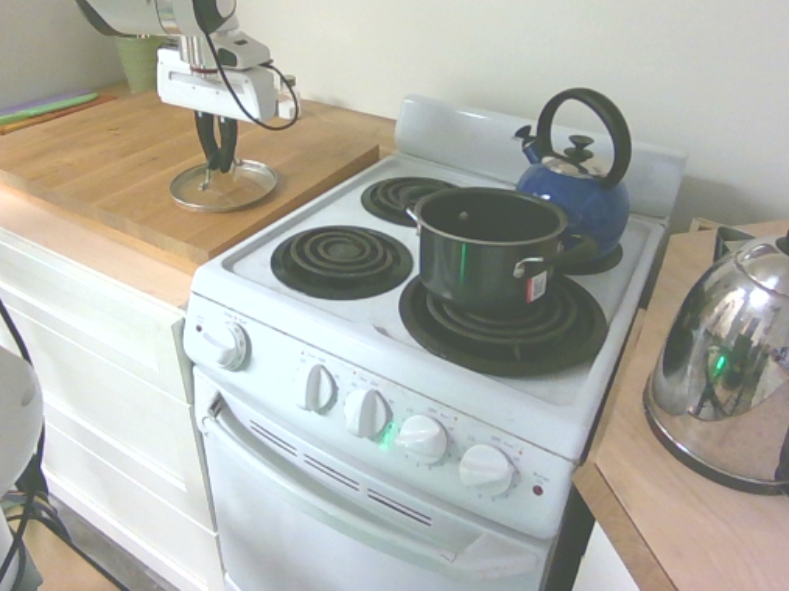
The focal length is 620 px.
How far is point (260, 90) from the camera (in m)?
0.85
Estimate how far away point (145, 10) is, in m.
0.73
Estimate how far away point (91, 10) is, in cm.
73.2
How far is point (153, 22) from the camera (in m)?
0.74
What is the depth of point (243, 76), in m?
0.84
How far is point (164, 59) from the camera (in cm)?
91.1
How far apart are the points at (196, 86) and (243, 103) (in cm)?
8.7
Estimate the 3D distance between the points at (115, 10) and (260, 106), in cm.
21.6
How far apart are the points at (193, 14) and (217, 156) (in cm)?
28.0
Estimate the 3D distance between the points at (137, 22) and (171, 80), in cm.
17.8
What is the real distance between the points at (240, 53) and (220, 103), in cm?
9.2
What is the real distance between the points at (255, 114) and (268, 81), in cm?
4.9
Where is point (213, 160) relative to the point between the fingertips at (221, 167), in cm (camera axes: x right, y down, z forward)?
-1.1, -0.9, -0.4
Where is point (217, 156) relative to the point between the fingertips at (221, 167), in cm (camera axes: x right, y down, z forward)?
-0.7, -1.7, 0.0
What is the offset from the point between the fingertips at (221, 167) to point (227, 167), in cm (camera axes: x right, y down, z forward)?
1.3, 0.1, -1.6
